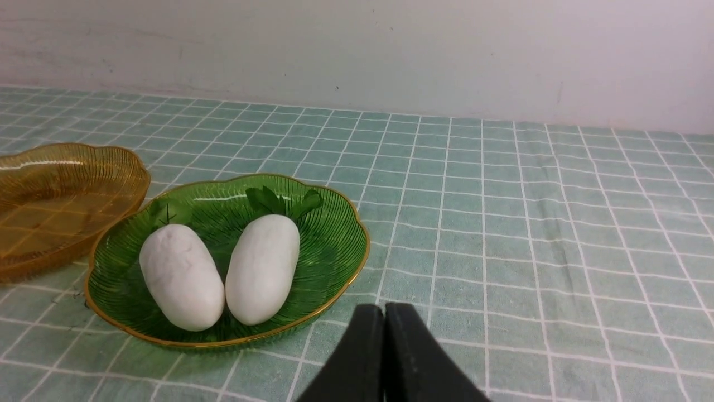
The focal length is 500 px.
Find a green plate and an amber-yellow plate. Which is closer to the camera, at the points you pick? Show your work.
Green plate: pixel (207, 205), depth: about 54.5 cm
Amber-yellow plate: pixel (73, 185), depth: about 61.5 cm
Depths: 54.5 < 61.5
Closer: green plate
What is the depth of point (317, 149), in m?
0.718
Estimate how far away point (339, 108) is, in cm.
84.4
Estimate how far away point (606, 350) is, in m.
0.410
